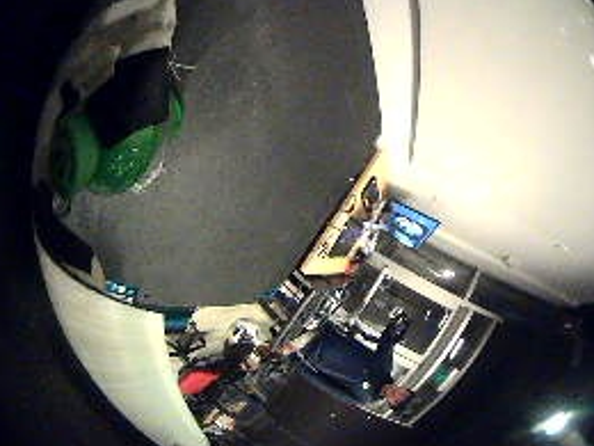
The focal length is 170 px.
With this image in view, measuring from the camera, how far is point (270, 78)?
262mm

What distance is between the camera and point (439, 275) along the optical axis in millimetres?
2487

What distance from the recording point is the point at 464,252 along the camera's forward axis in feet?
4.61

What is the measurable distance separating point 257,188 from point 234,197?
56 mm

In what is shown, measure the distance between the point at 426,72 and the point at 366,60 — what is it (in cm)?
22.0

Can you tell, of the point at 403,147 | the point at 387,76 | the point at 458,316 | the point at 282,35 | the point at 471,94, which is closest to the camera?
the point at 282,35

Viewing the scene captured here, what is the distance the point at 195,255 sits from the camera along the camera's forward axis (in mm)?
352

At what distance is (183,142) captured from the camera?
23.3cm

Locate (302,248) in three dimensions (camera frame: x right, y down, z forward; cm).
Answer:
(2.0, 9.7, 67.0)

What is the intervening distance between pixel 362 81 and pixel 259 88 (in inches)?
16.20

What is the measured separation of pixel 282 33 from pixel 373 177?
0.80 m

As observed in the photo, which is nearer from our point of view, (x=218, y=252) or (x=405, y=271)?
(x=218, y=252)

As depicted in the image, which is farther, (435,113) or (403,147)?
(403,147)

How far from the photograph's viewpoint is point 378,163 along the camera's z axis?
0.85 meters

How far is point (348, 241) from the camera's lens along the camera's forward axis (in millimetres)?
1096

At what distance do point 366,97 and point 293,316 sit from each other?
3.398ft

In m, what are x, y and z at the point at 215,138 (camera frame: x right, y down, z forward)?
(-0.146, -0.136, 0.266)

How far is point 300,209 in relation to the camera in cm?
53.7

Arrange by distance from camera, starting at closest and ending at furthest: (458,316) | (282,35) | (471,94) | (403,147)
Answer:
(282,35), (471,94), (403,147), (458,316)

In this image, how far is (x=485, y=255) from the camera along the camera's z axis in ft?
3.65

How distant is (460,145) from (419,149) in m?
0.23

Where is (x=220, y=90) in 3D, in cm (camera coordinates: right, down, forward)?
(-13.7, -20.3, 22.2)

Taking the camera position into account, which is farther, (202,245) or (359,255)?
(359,255)
